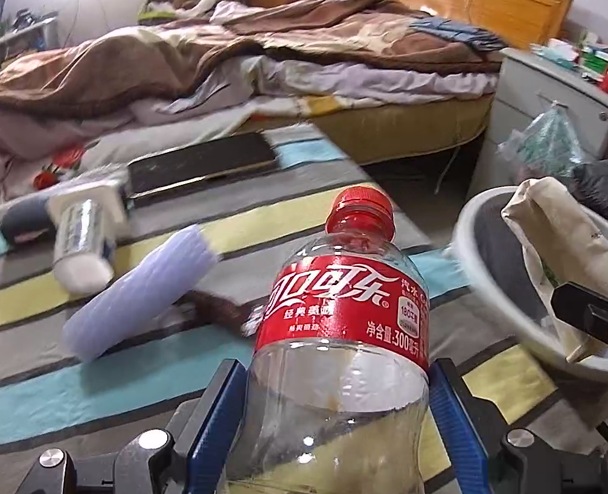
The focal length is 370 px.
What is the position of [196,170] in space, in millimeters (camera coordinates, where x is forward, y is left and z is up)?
(362, 110, 78)

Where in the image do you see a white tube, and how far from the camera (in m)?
(81, 231), 0.230 m

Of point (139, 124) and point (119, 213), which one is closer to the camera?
point (119, 213)

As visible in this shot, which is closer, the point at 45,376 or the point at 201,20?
the point at 45,376

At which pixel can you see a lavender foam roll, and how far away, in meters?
[138, 293], 0.202 meters

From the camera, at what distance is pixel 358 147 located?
89.6cm

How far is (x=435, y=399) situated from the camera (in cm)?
10.2

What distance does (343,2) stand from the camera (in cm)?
149.0

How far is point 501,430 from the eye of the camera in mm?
71

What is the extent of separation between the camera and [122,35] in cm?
76.0

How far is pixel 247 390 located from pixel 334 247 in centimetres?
5.5

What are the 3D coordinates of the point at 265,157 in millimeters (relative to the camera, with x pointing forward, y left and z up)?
(378, 41, 92)

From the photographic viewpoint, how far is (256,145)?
39.5cm

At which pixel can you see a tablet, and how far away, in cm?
[201,162], 37.3 cm

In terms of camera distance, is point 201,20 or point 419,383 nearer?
point 419,383

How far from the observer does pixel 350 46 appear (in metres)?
1.066

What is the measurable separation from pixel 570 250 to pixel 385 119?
81.2cm

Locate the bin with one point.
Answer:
[488, 261]

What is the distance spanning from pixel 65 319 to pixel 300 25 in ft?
5.213

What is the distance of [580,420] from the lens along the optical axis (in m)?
0.172

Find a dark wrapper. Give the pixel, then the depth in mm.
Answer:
(223, 311), 231 mm

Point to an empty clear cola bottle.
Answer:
(343, 377)

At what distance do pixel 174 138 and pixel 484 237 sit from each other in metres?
0.612
